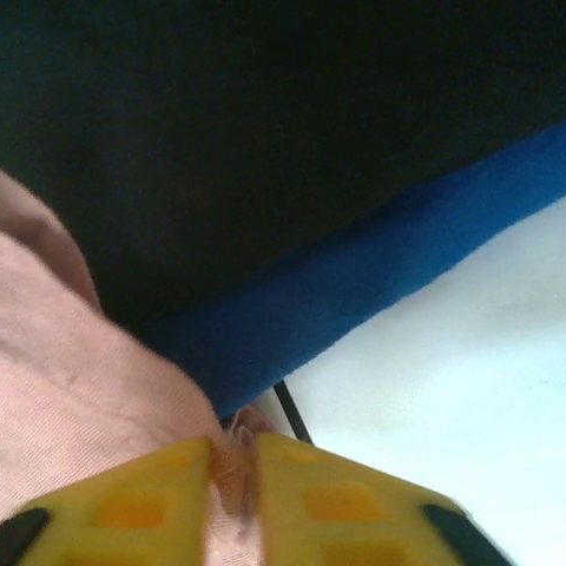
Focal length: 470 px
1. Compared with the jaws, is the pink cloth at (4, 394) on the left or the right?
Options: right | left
left
